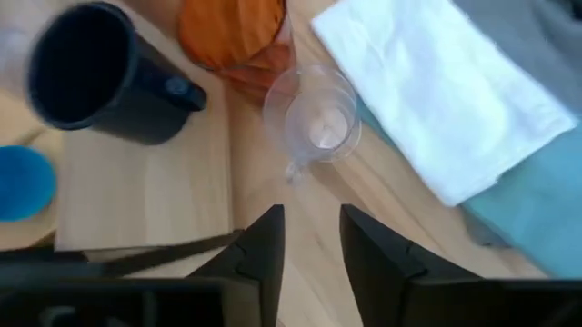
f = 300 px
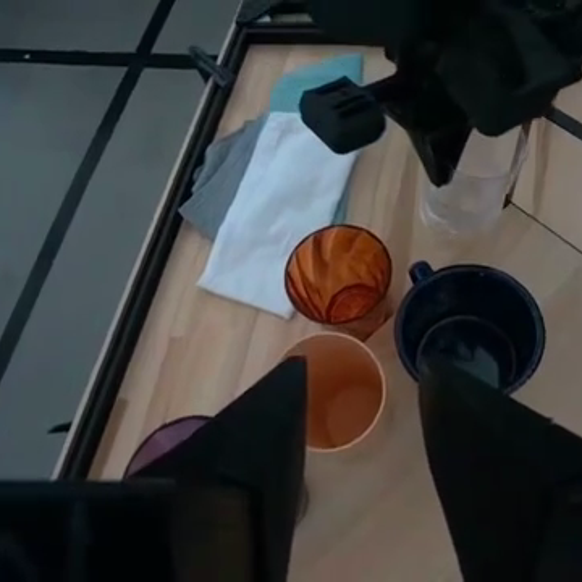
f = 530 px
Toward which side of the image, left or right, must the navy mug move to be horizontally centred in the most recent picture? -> left
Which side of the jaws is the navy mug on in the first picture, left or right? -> left
